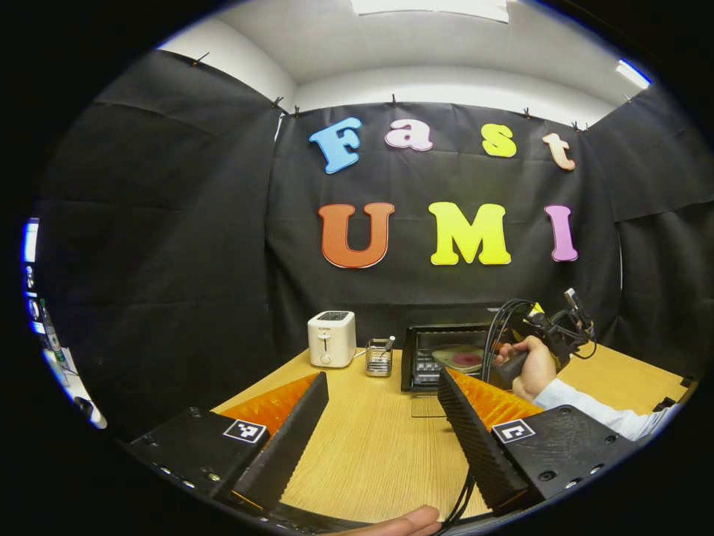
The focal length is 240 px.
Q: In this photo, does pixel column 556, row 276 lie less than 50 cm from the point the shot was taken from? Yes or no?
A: No.
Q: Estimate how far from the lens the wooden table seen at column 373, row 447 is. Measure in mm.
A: From the viewpoint of this photo, the wooden table seen at column 373, row 447 is 283 mm away.
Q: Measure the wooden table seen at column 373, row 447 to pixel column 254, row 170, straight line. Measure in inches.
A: From the wooden table seen at column 373, row 447 to pixel column 254, row 170 it is 46.7 in.
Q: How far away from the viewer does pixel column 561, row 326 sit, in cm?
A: Pixel column 561, row 326 appears at a camera distance of 24.2 cm.
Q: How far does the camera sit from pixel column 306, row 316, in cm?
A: From the viewpoint of this photo, pixel column 306, row 316 is 98.5 cm away.
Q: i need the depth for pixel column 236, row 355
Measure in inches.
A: In camera coordinates, pixel column 236, row 355 has a depth of 32.1 in.
